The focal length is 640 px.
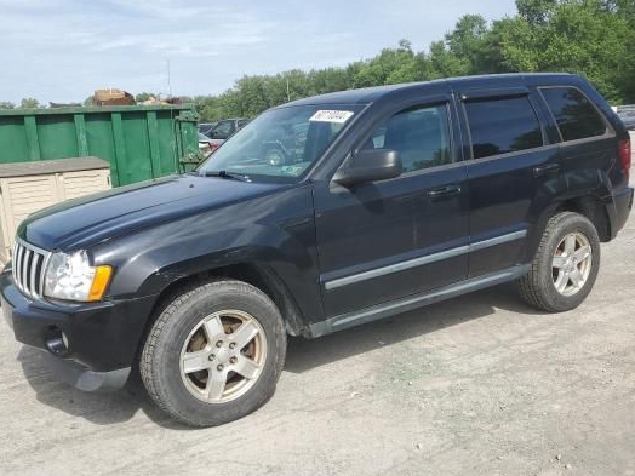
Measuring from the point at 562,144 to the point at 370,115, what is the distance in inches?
68.3

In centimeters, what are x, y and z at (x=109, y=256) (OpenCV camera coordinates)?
(-104, 9, 316)

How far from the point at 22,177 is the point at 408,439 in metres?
5.91

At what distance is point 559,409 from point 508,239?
4.60 feet

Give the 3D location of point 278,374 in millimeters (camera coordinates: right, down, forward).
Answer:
(-227, 789, 3669)

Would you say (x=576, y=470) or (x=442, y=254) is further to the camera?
(x=442, y=254)

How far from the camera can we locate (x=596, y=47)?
2827 inches

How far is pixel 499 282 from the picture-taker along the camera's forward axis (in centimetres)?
468

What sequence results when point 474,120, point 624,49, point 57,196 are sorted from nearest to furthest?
point 474,120 < point 57,196 < point 624,49

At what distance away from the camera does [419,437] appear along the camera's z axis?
333cm

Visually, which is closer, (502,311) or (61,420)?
(61,420)

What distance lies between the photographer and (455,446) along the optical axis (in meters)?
3.24

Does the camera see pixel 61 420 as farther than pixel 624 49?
No

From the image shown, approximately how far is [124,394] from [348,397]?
1.41 m

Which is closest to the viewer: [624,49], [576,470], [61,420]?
[576,470]

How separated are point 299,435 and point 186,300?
3.08 feet

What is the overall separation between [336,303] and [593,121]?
2.80m

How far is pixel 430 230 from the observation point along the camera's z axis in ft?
13.7

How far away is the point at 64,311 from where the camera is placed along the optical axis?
3147 mm

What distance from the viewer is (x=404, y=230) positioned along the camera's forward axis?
406 cm

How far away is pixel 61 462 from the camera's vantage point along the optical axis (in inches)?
126

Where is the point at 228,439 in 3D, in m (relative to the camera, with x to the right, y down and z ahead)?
(-0.48, 1.08, 3.39)

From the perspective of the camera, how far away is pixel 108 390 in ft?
10.7
